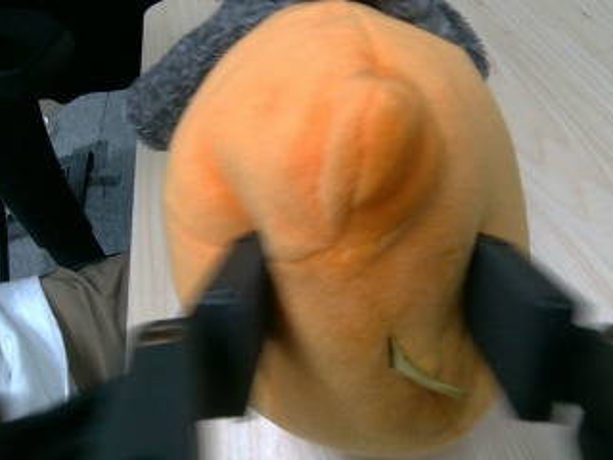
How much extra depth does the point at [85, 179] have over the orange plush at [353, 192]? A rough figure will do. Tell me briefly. Something like 1.26 metres.
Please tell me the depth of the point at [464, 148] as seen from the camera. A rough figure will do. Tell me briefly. Depth: 0.08 metres.
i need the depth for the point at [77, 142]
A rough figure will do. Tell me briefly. Its depth is about 1.48 metres.
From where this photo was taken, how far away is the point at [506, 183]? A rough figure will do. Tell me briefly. Looks like 0.10 metres.
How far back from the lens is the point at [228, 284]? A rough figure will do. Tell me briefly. Estimated at 0.07 metres.
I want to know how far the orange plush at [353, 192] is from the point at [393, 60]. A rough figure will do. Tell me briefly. Looks like 0.03 metres.
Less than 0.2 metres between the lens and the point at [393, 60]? yes
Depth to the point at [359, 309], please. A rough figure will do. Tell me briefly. The point at [359, 309] sits about 0.08 metres away.
